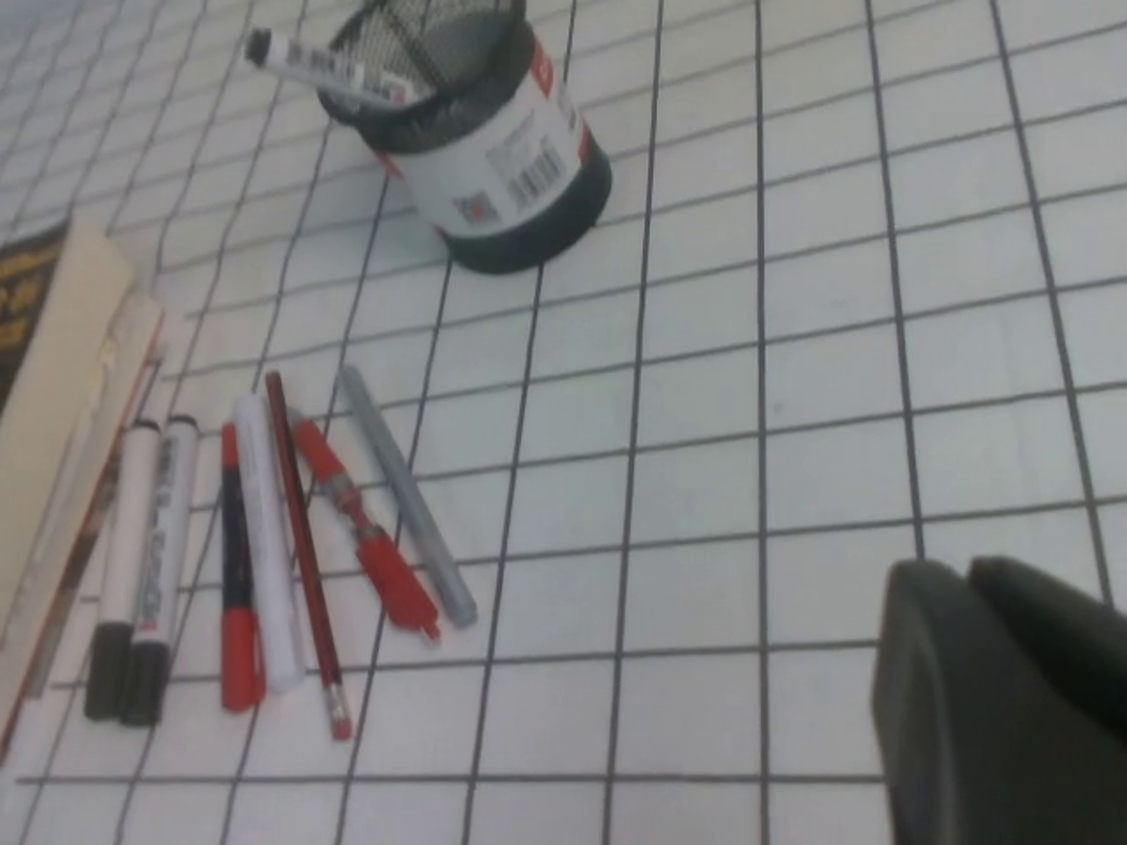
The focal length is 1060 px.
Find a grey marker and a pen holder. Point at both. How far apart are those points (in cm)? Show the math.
Grey marker: at (455, 597), depth ~ 38.1 cm
Pen holder: at (499, 159), depth ~ 41.3 cm
Offset in the image plane ~ 16.6 cm
Depth offset = 41.3 - 38.1 = 3.2 cm
Total distance = sqrt(offset in the image plane**2 + depth offset**2) = sqrt(16.6**2 + 3.2**2) = 16.9 cm
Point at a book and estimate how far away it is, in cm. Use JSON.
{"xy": [80, 326], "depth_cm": 51.7}
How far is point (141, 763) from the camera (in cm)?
40.9
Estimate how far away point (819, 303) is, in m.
0.387
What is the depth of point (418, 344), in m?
0.466
